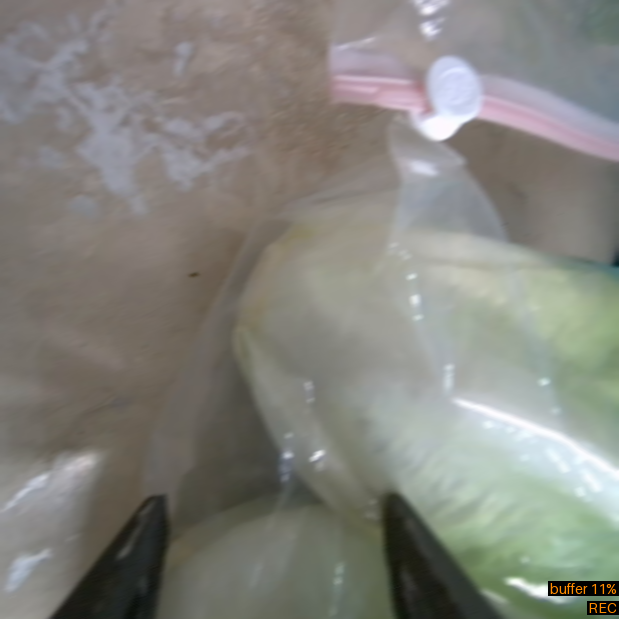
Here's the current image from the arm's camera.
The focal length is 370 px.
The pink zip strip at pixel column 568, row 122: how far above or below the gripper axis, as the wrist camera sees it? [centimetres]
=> Up 8.3 cm
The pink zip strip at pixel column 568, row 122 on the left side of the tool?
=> Nope
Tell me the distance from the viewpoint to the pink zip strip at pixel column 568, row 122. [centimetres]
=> Roughly 10.2 cm
